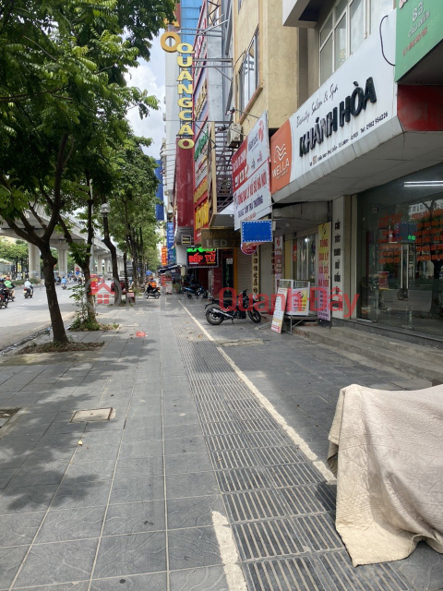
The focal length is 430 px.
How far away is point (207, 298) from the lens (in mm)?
29297

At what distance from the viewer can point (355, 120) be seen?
6.71m

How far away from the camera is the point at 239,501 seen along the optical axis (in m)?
3.31

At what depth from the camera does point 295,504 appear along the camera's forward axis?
10.7 feet

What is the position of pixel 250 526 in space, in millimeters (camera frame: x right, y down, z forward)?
(200, 1589, 2977)

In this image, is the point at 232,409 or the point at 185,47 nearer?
the point at 232,409

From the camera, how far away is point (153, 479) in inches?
145

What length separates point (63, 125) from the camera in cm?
760

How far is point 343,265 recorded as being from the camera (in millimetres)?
10656

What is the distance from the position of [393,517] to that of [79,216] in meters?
13.5

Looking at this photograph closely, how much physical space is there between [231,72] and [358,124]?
14.9 metres

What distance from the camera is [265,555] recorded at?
268 cm

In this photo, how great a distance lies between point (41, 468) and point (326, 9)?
10997 mm

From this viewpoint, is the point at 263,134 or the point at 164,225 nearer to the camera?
the point at 263,134

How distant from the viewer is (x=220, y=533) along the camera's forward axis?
2902 mm

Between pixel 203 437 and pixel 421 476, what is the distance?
2387 millimetres

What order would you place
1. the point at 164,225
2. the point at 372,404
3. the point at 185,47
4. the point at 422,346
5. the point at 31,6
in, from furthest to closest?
the point at 164,225
the point at 185,47
the point at 422,346
the point at 31,6
the point at 372,404

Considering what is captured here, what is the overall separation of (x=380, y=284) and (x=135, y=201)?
17.1 metres

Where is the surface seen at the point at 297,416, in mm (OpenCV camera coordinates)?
(913, 1444, 5191)

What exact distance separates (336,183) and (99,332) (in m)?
8.01

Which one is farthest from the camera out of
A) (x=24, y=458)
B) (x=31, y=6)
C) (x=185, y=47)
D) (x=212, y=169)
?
(x=185, y=47)

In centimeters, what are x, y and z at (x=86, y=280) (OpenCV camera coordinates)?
(-416, -47, 1332)

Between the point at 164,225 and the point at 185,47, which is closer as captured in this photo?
the point at 185,47
